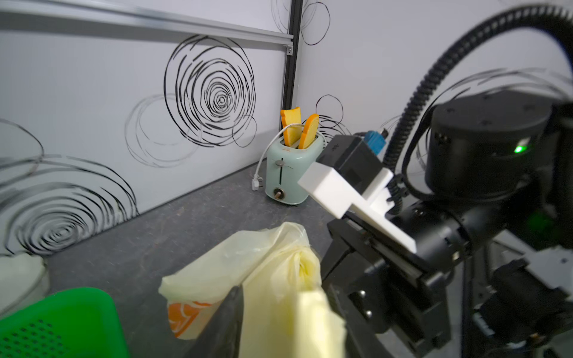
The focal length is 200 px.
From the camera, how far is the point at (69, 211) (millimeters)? 455 millimeters
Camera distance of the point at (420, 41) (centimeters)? 54 centimeters
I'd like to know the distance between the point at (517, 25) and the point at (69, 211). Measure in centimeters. 72 centimeters
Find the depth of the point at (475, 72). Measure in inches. 19 inches
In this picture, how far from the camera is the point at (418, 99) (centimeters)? 12 centimeters
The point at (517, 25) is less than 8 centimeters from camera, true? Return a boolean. False
